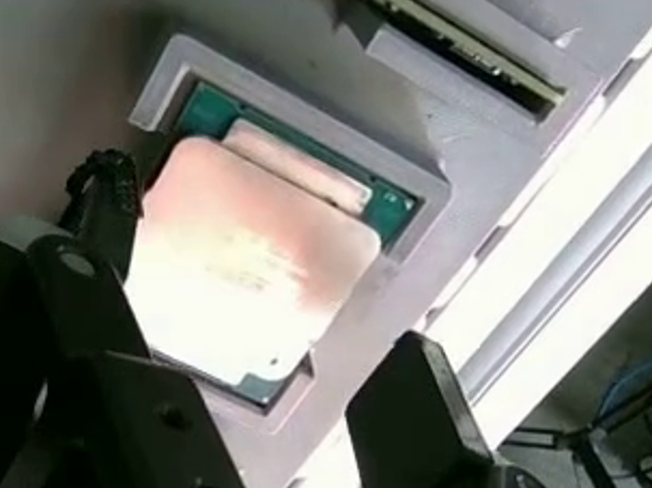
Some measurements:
what is distance of the surface at x=412, y=431 to the camera
Report lengths in cm. Reply in plain English. Seen from the camera, the surface at x=412, y=431 lies at a depth of 13.9 centimetres.
depth check: the surface at x=513, y=173 beyond the surface at x=476, y=56? (yes/no) Yes
I want to know how far the surface at x=556, y=403 is from the camera. Report lengths in cm. Reply in plain English. Along the camera's viewing axis, the surface at x=556, y=403 is 128.2 centimetres out.
